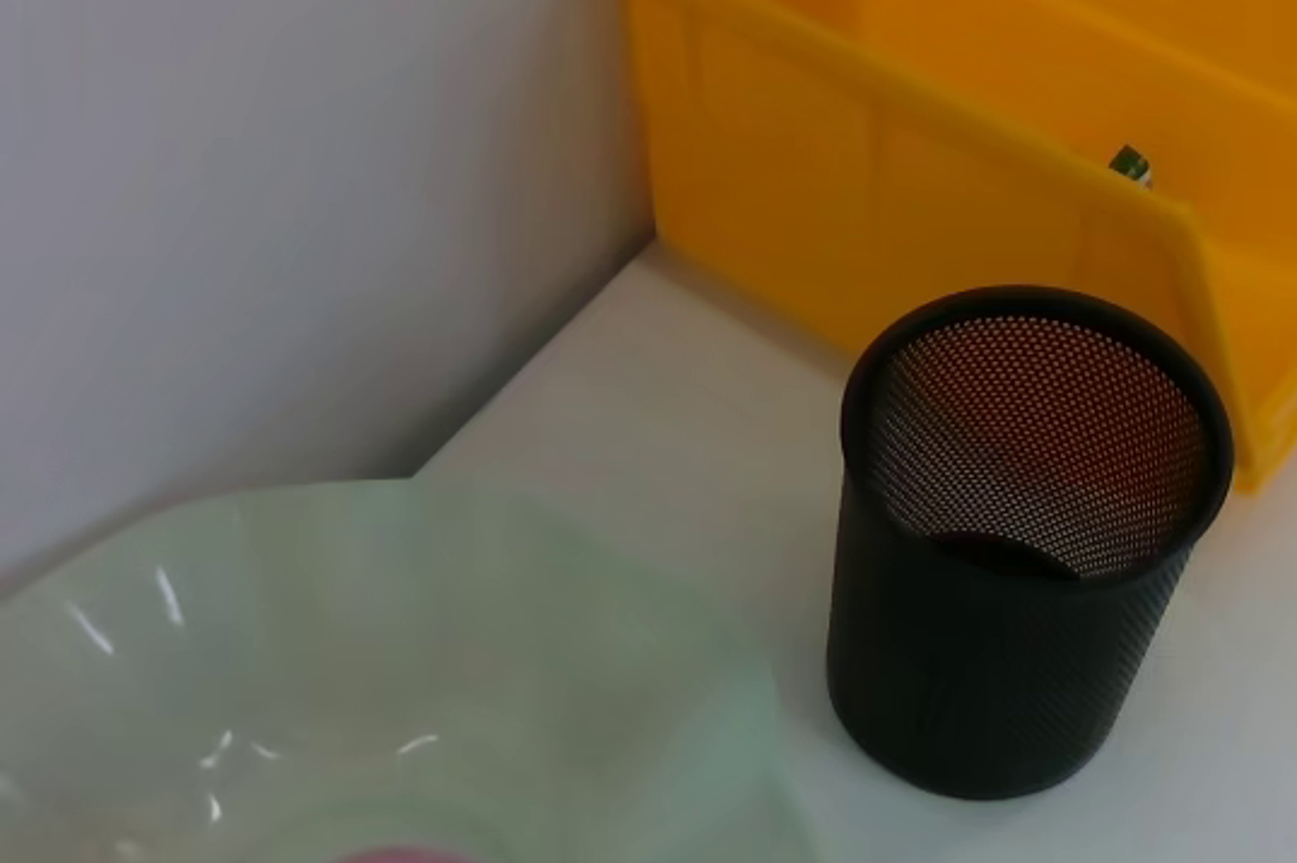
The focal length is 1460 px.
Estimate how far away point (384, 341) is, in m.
0.41
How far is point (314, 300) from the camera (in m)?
0.38
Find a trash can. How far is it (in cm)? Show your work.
Location: (1037, 442)
Edges: (878, 761), (1104, 303)
Size in pixels = √((1104 − 878)² + (761 − 303)²) = 511 px
True size ≈ 12.6 cm
Distance from the camera = focal length × true size / size in pixels = 1460 × 12.6 / 511 = 36.0 cm
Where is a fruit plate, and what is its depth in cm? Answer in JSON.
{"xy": [276, 683], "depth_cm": 37.0}
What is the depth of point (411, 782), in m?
0.37
